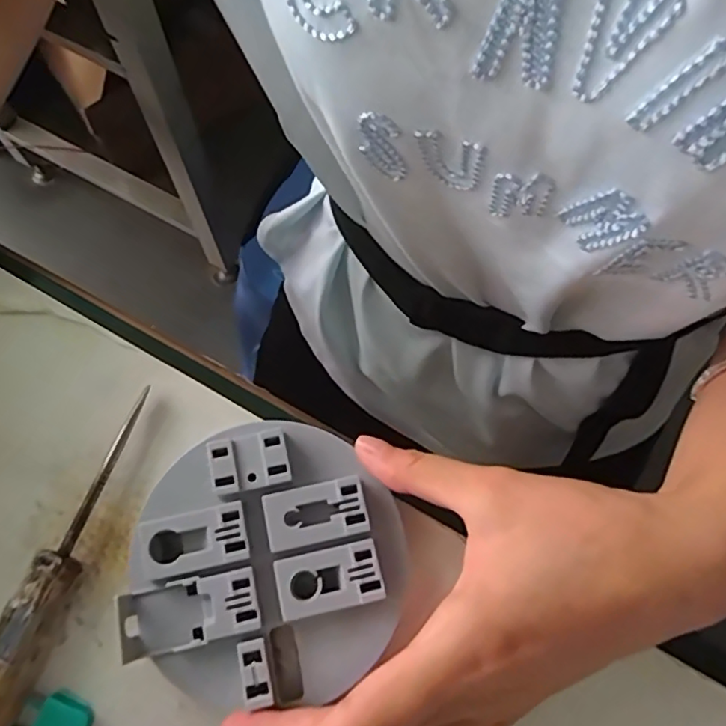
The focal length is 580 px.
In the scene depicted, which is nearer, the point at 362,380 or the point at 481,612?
the point at 481,612

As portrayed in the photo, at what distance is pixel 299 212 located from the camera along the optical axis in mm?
410

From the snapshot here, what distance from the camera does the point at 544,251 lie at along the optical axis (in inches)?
8.44

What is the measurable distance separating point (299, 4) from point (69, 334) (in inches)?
6.69

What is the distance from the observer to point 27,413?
248 millimetres

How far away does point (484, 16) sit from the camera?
0.154 m

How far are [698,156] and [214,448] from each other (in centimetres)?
18.0

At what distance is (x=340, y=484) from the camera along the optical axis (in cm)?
22.0

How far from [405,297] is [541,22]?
18.5 cm

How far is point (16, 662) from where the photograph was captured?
200 millimetres

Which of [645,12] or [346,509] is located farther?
[346,509]

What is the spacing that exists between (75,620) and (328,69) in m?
0.218

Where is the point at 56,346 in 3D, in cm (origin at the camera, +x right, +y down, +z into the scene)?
(-13.7, -0.8, 25.7)

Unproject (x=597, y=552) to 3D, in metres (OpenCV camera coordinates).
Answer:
(0.072, 0.058, 0.181)

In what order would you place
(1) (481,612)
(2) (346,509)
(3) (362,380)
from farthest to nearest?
(3) (362,380) → (2) (346,509) → (1) (481,612)

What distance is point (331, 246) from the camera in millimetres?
371

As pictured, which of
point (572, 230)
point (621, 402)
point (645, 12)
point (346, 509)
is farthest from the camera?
point (621, 402)

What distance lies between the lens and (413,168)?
0.209 meters

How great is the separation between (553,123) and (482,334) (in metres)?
0.168

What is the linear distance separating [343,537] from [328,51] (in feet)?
0.534

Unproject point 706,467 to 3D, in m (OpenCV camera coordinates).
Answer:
(0.119, 0.036, 0.206)

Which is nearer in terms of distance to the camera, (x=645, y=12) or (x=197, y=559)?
(x=645, y=12)

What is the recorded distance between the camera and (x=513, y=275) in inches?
9.63
